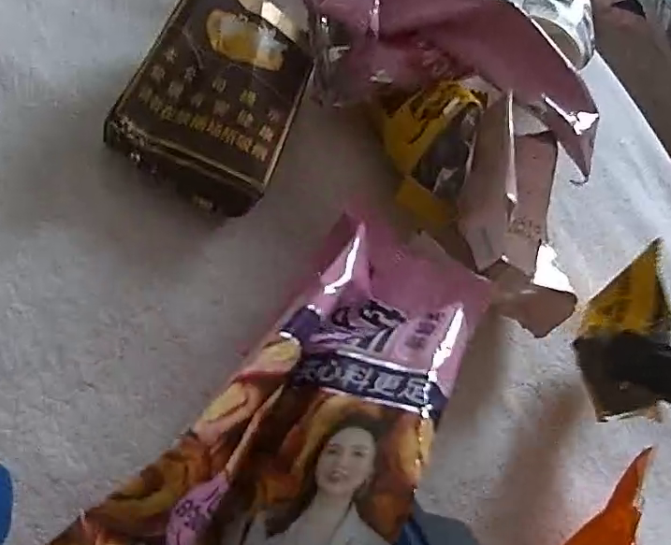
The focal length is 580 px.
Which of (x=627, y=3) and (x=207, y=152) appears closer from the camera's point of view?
(x=207, y=152)

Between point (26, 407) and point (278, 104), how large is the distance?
0.378 feet

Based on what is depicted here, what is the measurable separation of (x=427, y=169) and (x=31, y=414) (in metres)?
0.142

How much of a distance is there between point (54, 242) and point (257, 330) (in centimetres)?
6.3

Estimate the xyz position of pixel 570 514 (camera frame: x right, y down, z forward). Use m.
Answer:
(0.102, 0.093, 0.208)

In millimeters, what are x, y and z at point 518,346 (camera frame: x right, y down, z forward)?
(74, 27, 220)

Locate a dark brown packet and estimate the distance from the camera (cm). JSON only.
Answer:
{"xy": [206, 105], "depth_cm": 16.1}

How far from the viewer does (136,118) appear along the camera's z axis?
0.151 meters

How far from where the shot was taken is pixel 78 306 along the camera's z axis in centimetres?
14.1

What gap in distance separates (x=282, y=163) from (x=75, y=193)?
7.1 cm

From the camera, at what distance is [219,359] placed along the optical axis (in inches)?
6.12

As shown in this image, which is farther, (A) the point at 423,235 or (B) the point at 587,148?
(B) the point at 587,148

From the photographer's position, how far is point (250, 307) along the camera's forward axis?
166mm

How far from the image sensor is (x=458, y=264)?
185 millimetres

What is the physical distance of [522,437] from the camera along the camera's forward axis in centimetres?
20.5

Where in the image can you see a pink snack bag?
[267,507]

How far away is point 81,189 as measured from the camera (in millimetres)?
153

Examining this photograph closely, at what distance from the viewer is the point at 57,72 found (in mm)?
164
